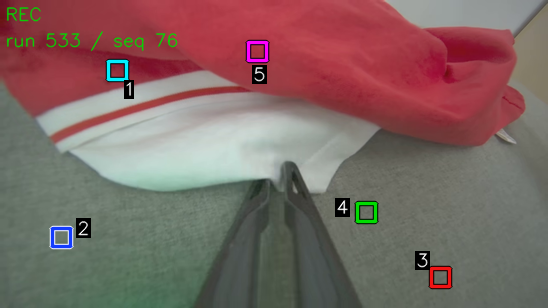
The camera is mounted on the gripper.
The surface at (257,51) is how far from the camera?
Roughly 7.9 cm.
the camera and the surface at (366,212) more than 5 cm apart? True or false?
true
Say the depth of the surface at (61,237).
6.8 cm.
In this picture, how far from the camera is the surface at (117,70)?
Depth: 8.7 cm.
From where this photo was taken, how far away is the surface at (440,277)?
It's roughly 9.5 cm from the lens.
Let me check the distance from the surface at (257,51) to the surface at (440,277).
It's about 13.3 cm.
